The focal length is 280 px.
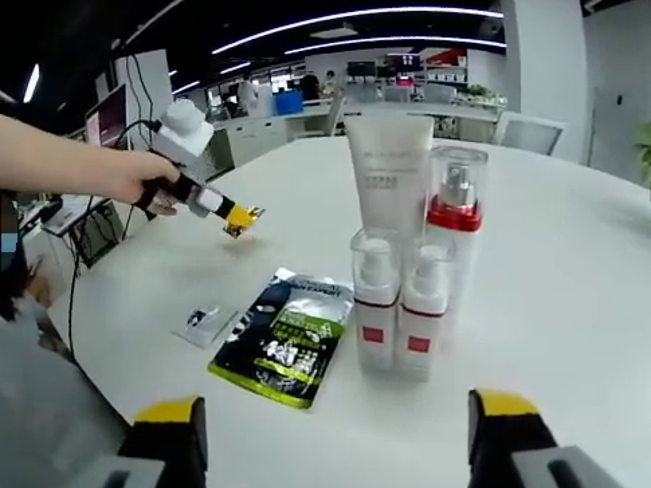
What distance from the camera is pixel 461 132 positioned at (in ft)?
12.448

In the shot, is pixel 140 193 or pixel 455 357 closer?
pixel 455 357

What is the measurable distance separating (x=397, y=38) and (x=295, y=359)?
594.5 cm

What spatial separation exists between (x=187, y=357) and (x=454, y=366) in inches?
10.30

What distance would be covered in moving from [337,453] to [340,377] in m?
0.069

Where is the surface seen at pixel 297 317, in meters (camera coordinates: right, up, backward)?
(-0.029, -0.074, -0.281)

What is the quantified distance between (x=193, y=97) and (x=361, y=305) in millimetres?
6337

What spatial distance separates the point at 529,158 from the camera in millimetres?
751

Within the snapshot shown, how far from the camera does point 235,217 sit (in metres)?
0.369

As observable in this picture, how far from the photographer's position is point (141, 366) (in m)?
0.244

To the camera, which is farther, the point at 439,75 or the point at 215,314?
the point at 439,75

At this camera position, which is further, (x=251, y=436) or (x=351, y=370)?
(x=351, y=370)

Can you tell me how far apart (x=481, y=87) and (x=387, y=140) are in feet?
16.812

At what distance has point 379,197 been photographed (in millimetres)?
198

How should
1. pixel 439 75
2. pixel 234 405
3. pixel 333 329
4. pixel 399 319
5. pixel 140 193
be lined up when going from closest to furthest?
1. pixel 399 319
2. pixel 234 405
3. pixel 333 329
4. pixel 140 193
5. pixel 439 75

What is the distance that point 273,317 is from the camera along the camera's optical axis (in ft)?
0.940

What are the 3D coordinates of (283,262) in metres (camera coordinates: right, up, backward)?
(-0.056, -0.024, -0.380)

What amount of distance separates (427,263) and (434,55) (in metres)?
5.823

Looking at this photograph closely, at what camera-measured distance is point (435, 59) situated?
4.254 m

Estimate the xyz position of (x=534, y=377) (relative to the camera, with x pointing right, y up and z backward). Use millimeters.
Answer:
(182, -111, -173)

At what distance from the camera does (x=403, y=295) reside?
16.8cm

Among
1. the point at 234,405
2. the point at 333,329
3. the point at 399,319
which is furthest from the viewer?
the point at 333,329

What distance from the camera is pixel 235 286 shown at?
0.348 m
